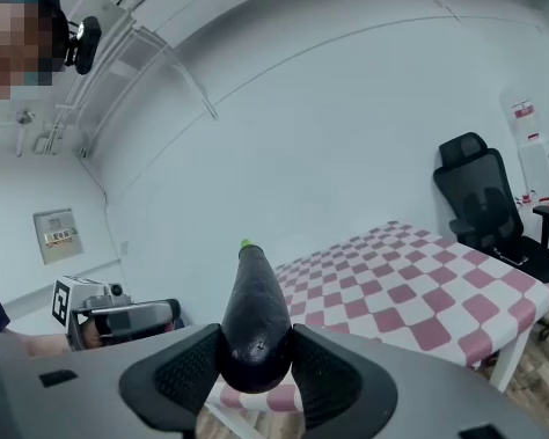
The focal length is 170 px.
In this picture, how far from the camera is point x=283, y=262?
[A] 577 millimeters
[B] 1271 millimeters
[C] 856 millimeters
B
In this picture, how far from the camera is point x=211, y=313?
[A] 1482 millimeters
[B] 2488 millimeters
A
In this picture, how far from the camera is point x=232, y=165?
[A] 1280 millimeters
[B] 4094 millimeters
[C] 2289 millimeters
A
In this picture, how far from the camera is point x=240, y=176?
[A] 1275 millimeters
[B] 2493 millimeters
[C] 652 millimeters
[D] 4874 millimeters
A
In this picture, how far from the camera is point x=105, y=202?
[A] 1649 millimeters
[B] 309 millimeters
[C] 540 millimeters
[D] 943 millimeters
A
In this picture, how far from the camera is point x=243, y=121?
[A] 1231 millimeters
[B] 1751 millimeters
A
